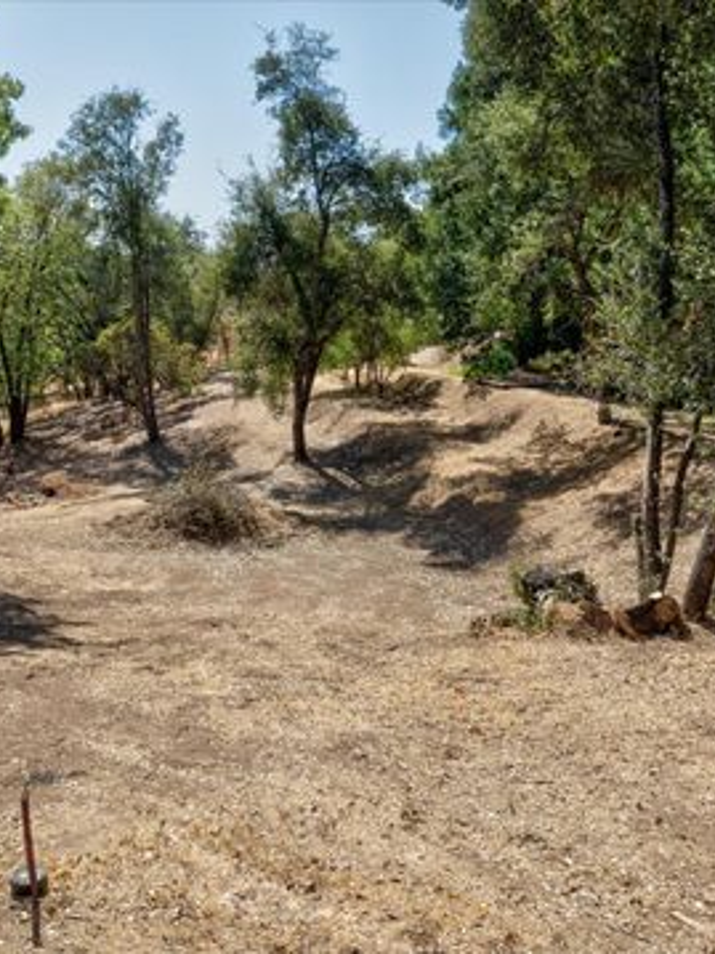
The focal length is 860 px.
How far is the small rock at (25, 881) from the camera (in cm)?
502.7
